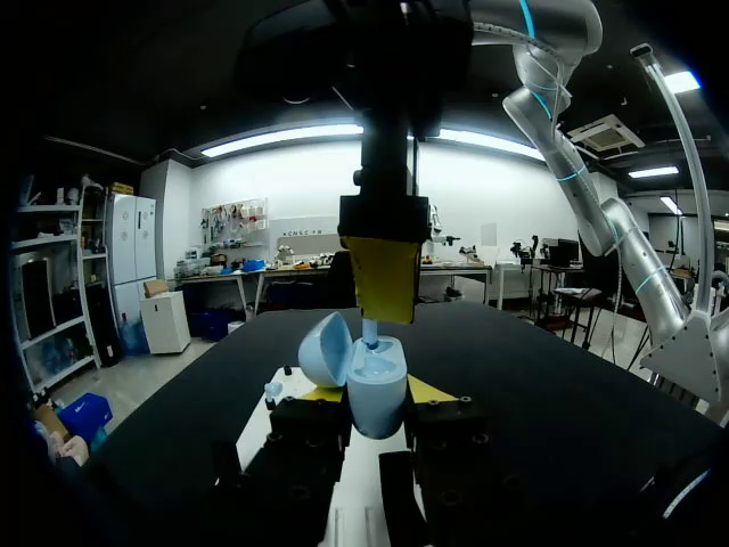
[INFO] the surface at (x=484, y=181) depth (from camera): 299.8 centimetres
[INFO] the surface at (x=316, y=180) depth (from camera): 289.6 centimetres
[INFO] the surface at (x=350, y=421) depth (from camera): 9.3 centimetres
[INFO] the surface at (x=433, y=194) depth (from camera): 296.6 centimetres
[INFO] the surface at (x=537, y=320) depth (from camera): 241.3 centimetres
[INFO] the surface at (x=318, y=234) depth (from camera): 296.1 centimetres
